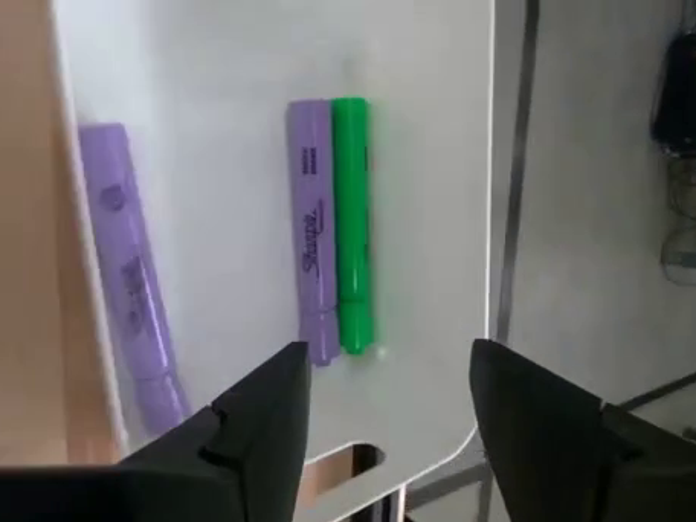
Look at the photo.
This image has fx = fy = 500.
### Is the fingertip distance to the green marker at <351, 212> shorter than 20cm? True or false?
True.

